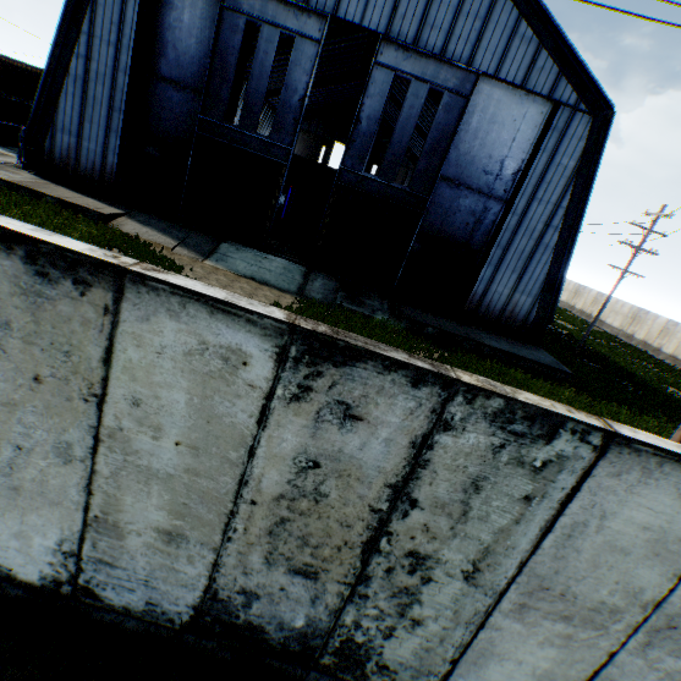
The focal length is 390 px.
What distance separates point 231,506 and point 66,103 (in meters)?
22.7

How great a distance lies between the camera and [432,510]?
3.25 m

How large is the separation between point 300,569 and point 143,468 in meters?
1.63

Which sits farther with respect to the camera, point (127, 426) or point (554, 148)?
point (554, 148)

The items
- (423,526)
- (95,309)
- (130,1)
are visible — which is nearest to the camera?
(95,309)

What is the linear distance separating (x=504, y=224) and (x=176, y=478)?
1979 centimetres

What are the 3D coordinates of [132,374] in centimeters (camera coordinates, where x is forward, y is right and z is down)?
(289, -157, 26)

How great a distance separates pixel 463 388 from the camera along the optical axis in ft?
9.38

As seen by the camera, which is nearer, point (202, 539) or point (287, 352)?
point (287, 352)

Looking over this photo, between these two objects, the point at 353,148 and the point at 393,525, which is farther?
the point at 353,148

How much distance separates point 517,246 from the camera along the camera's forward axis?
64.5ft

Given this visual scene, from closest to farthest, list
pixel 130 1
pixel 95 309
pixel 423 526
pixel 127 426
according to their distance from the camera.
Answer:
pixel 95 309 < pixel 127 426 < pixel 423 526 < pixel 130 1

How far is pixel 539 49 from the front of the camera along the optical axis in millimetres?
16734

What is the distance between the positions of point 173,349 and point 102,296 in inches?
23.7

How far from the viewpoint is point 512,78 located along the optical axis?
17130 millimetres

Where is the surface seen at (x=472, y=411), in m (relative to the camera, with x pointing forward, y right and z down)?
(2.92, 0.96, 0.52)

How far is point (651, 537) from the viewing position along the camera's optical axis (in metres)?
3.28

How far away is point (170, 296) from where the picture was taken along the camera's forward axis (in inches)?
105

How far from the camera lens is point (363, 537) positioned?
3371 millimetres

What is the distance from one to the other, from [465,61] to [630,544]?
19624mm

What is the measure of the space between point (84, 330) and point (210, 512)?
1.80 meters

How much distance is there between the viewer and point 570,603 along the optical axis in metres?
3.56

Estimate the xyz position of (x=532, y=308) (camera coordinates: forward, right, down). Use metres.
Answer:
(20.74, 9.96, -1.65)
